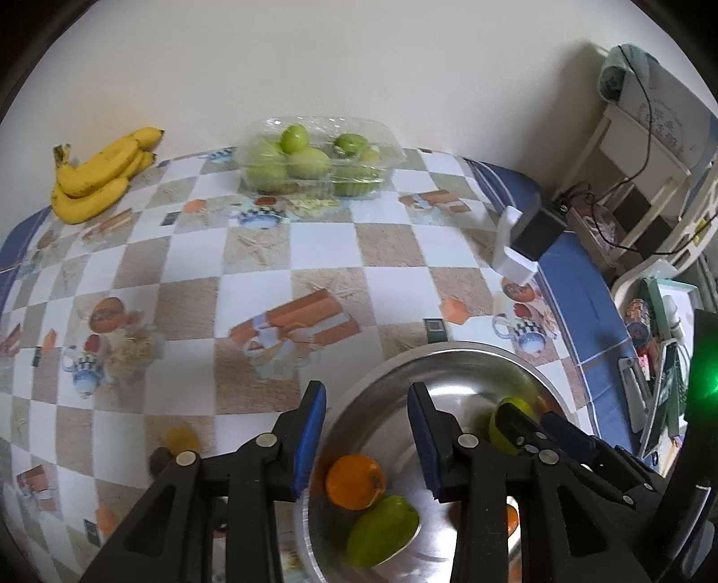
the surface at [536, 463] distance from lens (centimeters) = 6.4
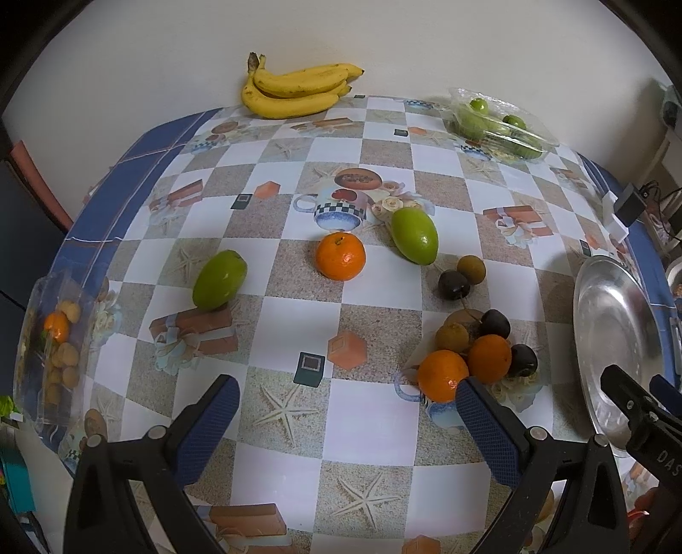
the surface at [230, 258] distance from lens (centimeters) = 19.7
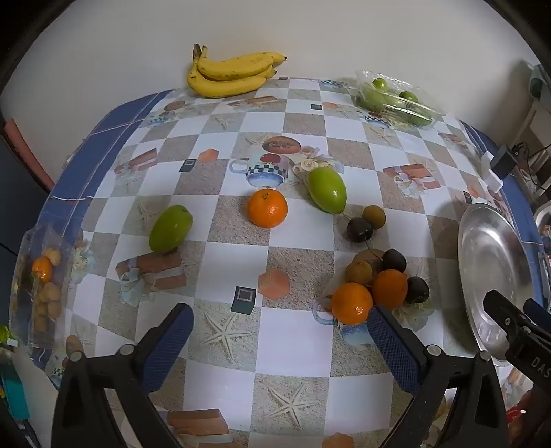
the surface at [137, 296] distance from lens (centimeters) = 18.6
